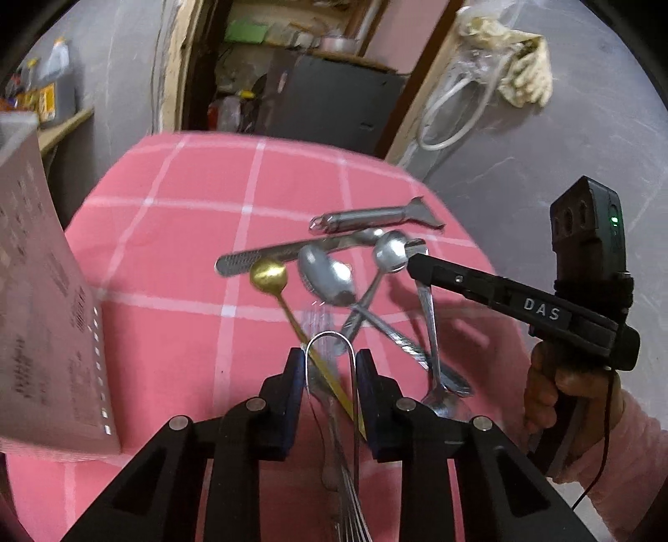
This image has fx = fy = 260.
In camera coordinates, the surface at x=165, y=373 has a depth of 12.2cm.
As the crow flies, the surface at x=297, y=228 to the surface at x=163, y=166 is 17.8cm.
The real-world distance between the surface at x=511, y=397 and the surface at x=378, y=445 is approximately 19.4cm.
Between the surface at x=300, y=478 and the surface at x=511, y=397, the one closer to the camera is the surface at x=300, y=478.
